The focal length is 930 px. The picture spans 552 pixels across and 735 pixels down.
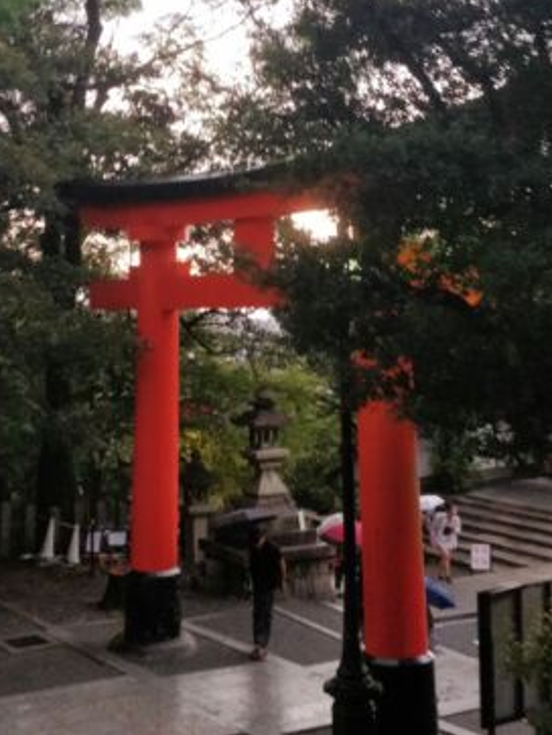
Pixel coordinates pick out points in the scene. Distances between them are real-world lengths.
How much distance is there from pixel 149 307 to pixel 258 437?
4.62 metres

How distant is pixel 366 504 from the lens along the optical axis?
872 centimetres

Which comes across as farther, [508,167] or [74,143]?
[74,143]

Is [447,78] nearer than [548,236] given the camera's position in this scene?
No

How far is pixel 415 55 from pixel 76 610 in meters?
9.87

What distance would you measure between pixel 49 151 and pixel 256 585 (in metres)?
5.97

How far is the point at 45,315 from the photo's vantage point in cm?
1098

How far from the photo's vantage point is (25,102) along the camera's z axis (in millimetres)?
12791

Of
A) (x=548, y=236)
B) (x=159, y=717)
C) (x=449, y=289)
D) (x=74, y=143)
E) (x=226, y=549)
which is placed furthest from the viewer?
(x=226, y=549)

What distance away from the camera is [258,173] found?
278 inches

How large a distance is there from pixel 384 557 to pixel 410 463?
2.85 feet

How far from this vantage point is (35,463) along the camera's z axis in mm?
17415

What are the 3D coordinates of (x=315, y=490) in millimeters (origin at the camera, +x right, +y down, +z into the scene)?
(825, 2537, 20204)

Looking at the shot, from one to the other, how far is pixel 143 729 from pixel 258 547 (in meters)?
2.57

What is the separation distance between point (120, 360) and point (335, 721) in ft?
18.6

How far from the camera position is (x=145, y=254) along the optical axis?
11636mm

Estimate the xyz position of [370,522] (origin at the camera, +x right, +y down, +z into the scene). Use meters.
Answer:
(0.85, 1.38, 8.76)

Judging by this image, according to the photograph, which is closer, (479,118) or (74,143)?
(479,118)

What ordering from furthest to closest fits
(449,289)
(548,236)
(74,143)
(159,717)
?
(74,143) > (159,717) > (449,289) > (548,236)

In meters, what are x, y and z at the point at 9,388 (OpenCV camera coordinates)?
(-3.27, 0.25, 11.39)

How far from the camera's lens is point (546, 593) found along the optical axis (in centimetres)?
738

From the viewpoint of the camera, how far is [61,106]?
44.7 ft

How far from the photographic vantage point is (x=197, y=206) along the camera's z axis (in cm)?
1062
